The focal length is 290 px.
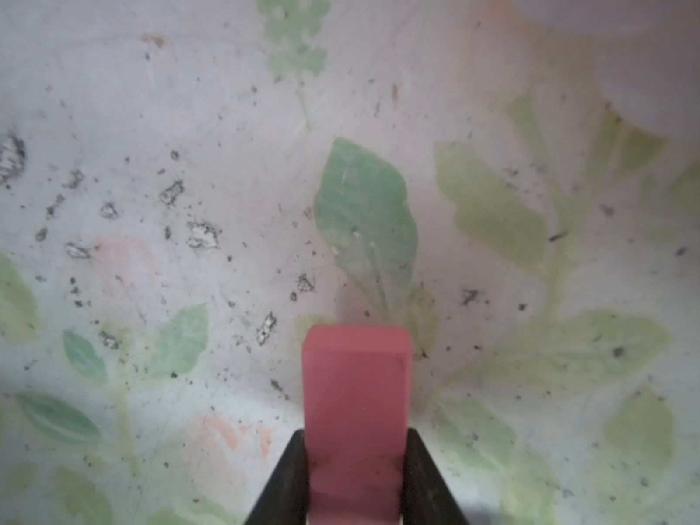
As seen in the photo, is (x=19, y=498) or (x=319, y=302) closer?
(x=319, y=302)

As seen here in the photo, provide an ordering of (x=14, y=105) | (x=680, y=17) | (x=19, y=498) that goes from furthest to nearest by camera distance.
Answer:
(x=19, y=498)
(x=14, y=105)
(x=680, y=17)

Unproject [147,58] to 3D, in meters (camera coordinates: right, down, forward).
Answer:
(-0.061, -0.057, 0.093)

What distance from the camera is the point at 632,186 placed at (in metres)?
0.086

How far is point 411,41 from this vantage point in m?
0.085

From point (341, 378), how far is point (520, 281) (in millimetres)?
64

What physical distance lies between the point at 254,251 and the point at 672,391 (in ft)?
0.485

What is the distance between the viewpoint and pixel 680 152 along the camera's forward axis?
83 millimetres

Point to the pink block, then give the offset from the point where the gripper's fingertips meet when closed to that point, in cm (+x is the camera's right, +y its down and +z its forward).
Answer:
(356,378), offset (0.1, -2.7, -1.7)

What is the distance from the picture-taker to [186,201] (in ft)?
0.326

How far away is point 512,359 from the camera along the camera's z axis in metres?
0.098

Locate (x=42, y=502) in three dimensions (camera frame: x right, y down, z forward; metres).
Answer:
(-0.140, 0.102, 0.130)

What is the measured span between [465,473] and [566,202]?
9.6 cm

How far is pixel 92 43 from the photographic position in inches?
3.68

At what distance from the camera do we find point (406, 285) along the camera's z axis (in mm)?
97

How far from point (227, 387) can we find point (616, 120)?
149 millimetres

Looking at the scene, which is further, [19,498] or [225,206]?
[19,498]

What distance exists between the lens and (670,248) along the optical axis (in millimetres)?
88
